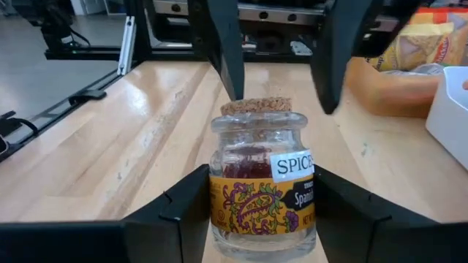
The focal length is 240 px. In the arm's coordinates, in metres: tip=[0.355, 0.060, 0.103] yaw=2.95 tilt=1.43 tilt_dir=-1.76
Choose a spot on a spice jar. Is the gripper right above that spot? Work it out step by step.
Spice jar: at (261, 185)
Going straight down, the gripper lands at: (258, 172)
Gap right in the image ≈ -0.001 m
Gap up in the image ≈ -0.026 m
Image right, in the arm's axes = (cos(yaw), sin(yaw)) = (cos(2.95), sin(2.95)) = (-0.982, 0.190)
Image up, in the arm's axes = (-sin(yaw), cos(yaw)) = (-0.190, -0.982)
Move = gap right * image right + gap up * image up = -0.001 * (-0.982, 0.190) + (-0.026) * (-0.190, -0.982) = (0.006, 0.025) m
New position = tip + move = (0.355, 0.060) + (0.006, 0.025) = (0.361, 0.085) m
Distance to move = sqrt(0.006^2 + 0.025^2) = 0.026 m
Lined up (within 0.02 m)? 0.026 >= 0.02, so no
